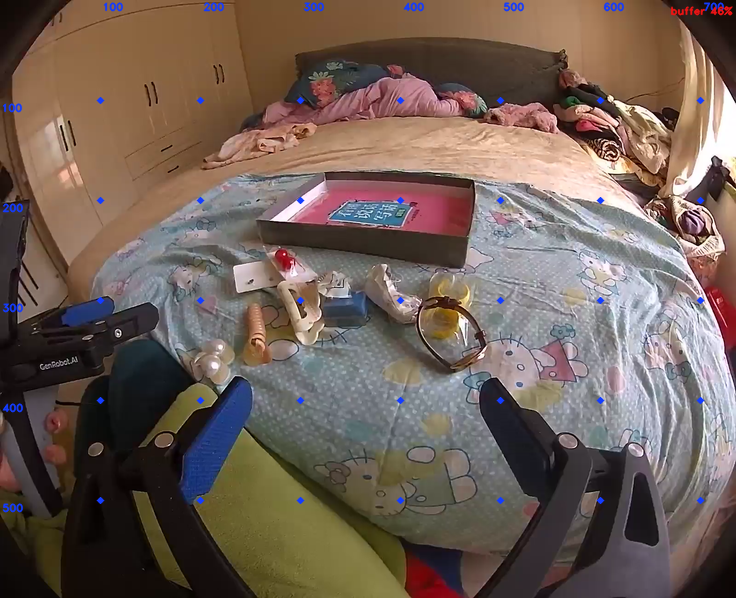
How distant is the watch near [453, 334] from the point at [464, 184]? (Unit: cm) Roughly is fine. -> 32
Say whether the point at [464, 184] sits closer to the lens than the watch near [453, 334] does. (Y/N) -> N.
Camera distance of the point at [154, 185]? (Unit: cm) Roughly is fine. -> 165
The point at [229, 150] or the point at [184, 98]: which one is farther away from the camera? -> point at [184, 98]
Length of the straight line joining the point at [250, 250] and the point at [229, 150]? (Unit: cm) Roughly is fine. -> 93
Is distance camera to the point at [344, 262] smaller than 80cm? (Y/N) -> Y.
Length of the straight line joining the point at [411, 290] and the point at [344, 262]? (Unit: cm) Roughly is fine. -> 10
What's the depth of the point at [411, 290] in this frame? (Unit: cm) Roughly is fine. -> 30
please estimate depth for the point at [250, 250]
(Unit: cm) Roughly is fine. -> 40
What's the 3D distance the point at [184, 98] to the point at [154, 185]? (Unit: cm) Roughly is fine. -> 82
